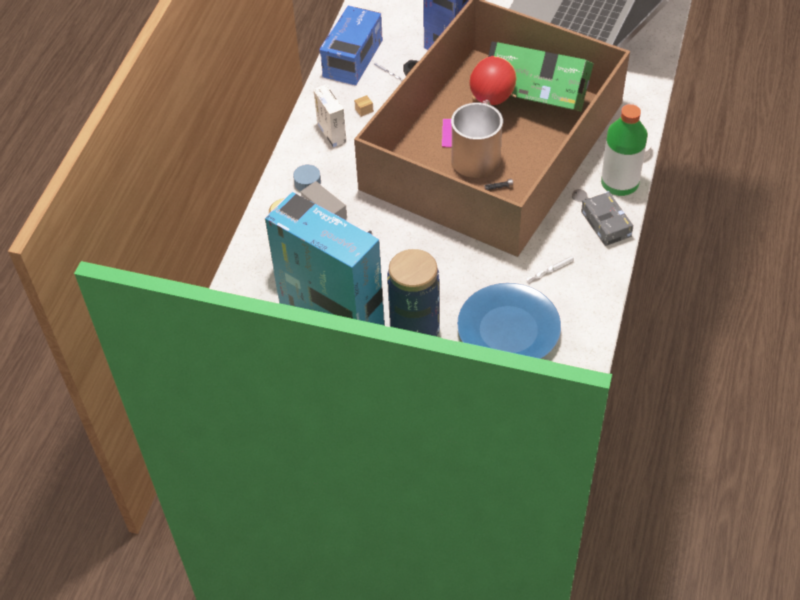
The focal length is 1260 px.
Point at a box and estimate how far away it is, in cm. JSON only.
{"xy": [324, 262], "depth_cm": 174.9}
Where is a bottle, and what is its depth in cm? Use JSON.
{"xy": [624, 153], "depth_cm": 200.5}
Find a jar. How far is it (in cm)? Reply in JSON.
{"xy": [414, 292], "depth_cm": 180.2}
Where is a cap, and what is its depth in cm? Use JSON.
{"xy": [306, 176], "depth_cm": 210.2}
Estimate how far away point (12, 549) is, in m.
2.554
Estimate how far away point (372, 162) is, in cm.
203.3
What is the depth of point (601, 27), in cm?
231.9
